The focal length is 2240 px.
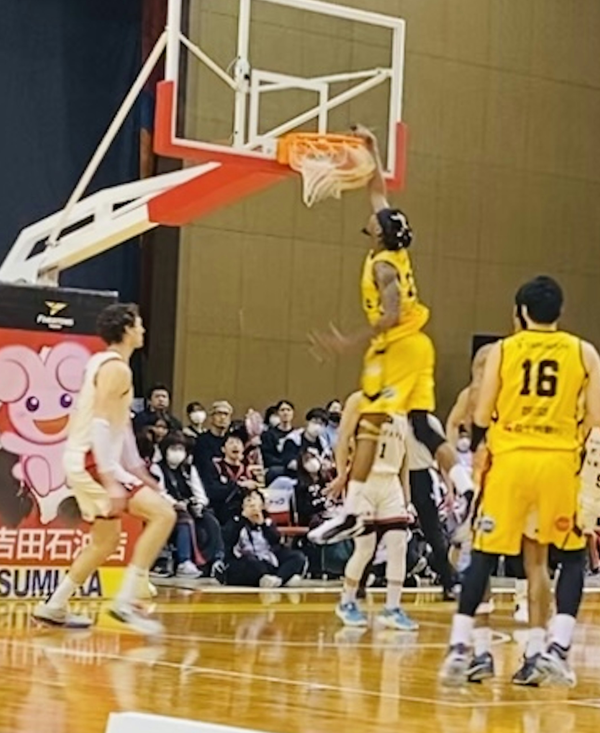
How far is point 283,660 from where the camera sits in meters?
11.4

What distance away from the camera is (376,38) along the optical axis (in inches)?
1026

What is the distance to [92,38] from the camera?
81.4ft

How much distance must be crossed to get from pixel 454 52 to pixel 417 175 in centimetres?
161

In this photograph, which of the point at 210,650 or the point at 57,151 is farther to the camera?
the point at 57,151

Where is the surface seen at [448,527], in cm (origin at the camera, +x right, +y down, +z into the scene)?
(129, 140, 1941)

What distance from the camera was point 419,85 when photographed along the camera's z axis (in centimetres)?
2661

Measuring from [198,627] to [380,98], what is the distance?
41.5 ft

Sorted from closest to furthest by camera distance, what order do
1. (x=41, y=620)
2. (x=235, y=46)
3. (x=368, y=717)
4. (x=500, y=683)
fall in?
(x=368, y=717) < (x=500, y=683) < (x=41, y=620) < (x=235, y=46)

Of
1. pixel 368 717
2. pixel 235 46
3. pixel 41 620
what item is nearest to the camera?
pixel 368 717

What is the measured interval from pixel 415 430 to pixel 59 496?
2453 mm

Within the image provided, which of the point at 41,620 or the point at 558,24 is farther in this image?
the point at 558,24

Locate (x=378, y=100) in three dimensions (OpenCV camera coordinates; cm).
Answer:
(87, -297, 2481)

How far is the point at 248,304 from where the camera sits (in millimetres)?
25299

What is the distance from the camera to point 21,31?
2424 centimetres

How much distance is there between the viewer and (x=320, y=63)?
25.2 meters

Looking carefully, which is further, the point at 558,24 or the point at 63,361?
the point at 558,24

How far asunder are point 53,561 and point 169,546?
4.67 metres

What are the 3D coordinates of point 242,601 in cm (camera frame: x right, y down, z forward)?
(-40, 164, 1576)

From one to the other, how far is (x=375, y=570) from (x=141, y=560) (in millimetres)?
7041

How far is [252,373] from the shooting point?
83.0 ft

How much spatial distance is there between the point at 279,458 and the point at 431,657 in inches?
368

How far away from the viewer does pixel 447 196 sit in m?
27.1
